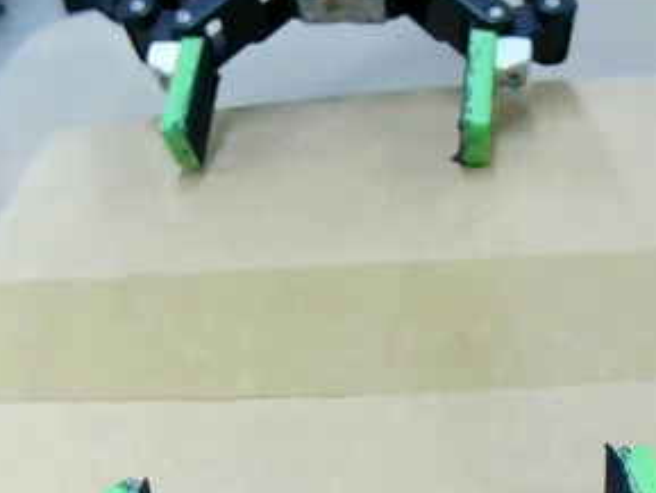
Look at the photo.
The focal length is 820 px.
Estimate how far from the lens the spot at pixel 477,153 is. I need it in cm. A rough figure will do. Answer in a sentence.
The spot at pixel 477,153 lies at roughly 23 cm from the camera.

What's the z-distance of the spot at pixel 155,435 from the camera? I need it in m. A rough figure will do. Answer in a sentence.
The spot at pixel 155,435 sits 0.17 m from the camera.

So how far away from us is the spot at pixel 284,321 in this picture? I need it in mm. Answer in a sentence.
Seen from the camera, the spot at pixel 284,321 lies at a depth of 197 mm.

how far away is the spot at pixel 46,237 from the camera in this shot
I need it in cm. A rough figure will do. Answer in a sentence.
The distance between the lens and the spot at pixel 46,237 is 24 cm.

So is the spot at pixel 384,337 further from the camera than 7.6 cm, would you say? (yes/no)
Yes

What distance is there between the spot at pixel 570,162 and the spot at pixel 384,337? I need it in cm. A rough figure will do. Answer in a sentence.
The distance separating the spot at pixel 570,162 and the spot at pixel 384,337 is roughly 9 cm.

